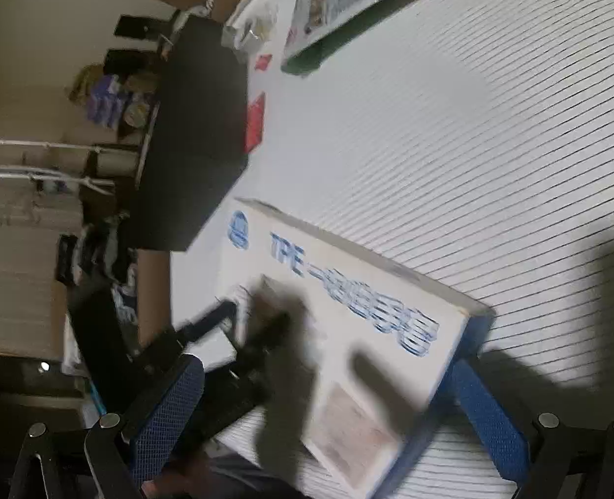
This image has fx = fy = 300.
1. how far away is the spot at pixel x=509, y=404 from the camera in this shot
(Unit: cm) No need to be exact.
7 centimetres
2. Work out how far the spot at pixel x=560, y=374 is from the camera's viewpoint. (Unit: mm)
80 millimetres
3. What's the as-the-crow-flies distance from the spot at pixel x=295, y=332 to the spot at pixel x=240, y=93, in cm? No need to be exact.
33 centimetres
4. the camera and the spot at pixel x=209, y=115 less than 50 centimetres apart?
Yes
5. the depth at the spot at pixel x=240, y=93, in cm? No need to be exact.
37 centimetres
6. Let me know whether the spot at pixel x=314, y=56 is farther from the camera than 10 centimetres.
Yes
